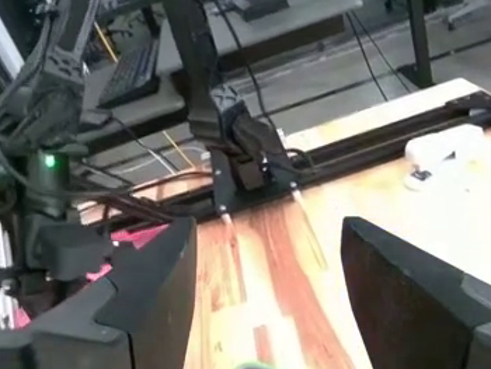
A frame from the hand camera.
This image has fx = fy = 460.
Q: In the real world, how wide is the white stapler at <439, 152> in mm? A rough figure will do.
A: About 57 millimetres
